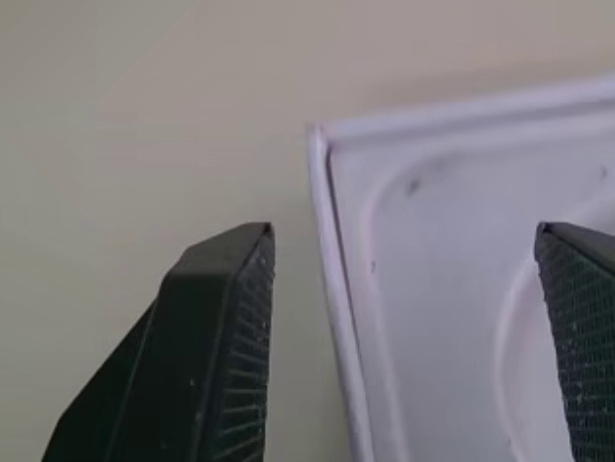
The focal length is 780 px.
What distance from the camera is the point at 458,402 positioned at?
0.118 meters

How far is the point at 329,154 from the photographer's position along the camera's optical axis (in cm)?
13.6

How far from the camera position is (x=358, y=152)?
5.33 inches

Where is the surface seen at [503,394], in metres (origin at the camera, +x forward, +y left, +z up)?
(0.119, -0.030, -0.025)

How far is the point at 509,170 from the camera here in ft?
0.427

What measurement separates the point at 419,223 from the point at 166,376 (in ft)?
0.219

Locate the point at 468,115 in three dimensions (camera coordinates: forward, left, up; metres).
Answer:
(0.137, -0.029, 0.021)

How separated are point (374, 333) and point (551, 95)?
0.055 metres

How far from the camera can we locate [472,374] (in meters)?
0.120

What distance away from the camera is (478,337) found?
0.120m

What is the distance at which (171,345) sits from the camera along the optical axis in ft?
0.229

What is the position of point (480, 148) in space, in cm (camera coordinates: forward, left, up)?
(13.5, -3.1, 1.5)

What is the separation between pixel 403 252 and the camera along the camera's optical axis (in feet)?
0.412

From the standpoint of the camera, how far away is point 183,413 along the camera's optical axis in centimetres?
6.4
